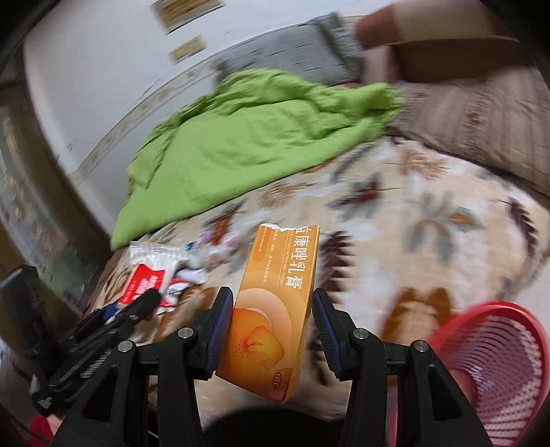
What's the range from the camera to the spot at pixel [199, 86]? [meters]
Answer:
0.795 meters.
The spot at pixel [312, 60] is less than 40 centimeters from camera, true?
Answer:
No.
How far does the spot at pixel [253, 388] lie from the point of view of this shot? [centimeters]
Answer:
8.9 centimeters.
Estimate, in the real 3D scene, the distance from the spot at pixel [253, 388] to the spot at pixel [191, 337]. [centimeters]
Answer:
4.8 centimeters.
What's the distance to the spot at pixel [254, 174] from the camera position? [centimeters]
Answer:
63.9 centimeters.
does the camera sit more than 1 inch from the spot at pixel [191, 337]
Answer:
Yes.
